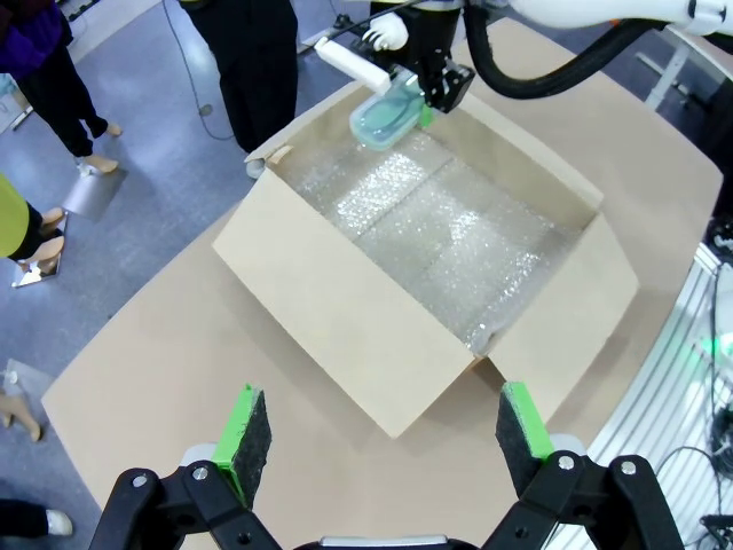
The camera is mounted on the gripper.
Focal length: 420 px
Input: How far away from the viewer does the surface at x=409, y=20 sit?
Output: Around 323 mm.
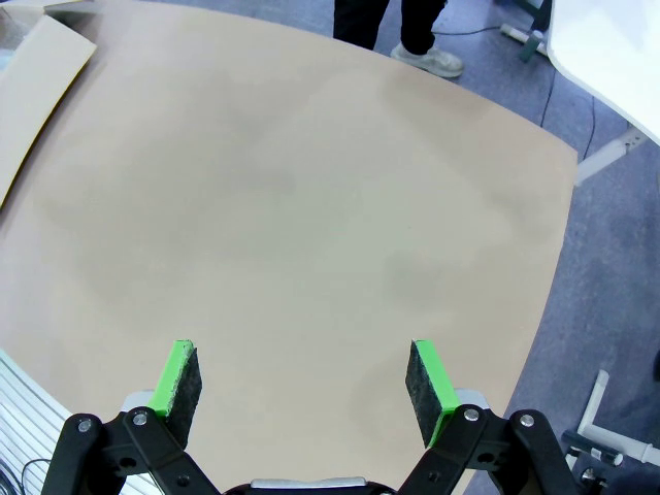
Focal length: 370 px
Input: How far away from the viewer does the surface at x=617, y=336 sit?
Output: Around 1250 mm.
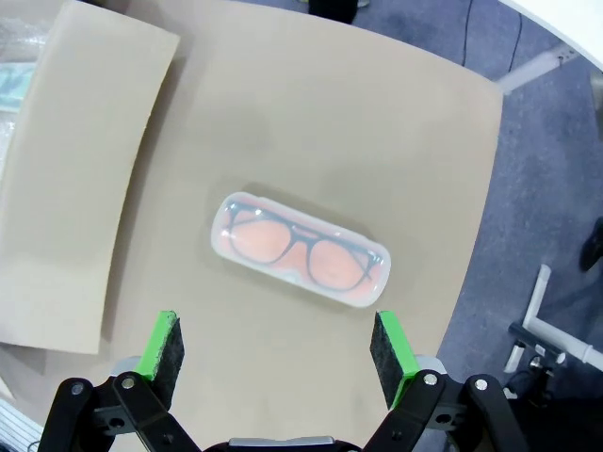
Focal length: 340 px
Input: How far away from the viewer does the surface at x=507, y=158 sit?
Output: Around 1216 mm.
